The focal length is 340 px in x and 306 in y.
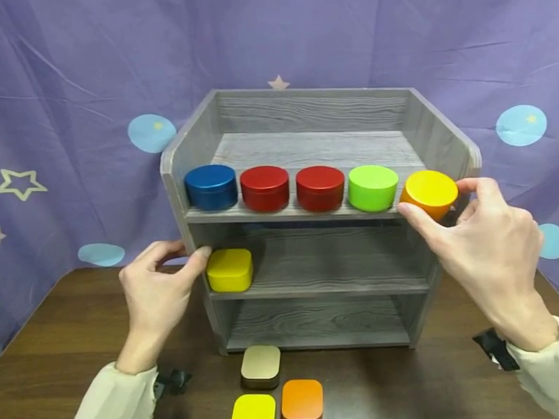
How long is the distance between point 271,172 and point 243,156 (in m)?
0.140

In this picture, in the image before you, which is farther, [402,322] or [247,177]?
[402,322]

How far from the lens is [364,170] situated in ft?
1.226

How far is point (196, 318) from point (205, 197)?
1.134ft

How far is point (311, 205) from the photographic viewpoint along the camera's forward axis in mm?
379

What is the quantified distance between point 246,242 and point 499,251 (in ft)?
1.230

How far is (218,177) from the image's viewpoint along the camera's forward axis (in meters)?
0.383

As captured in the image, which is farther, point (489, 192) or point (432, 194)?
point (432, 194)

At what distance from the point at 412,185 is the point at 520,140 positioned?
1.110 ft

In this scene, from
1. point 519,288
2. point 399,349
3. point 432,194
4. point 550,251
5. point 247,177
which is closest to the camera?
point 519,288

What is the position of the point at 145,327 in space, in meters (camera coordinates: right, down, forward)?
(-0.141, 0.139, 0.385)

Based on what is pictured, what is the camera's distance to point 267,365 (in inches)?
19.91

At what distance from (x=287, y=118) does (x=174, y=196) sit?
278 millimetres

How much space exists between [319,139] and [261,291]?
0.908ft

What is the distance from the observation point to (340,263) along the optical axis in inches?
19.93

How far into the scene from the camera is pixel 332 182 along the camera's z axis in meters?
0.368

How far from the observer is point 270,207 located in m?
0.378

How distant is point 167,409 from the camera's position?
1.694 ft

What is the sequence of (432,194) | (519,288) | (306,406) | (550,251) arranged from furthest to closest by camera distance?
(550,251) > (306,406) > (432,194) > (519,288)

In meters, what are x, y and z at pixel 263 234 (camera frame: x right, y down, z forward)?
(-0.025, 0.047, 0.577)

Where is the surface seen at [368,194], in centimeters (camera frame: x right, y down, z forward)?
(9.5, -1.8, 36.2)

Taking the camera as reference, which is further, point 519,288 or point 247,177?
point 247,177

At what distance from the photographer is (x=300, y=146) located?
20.76 inches
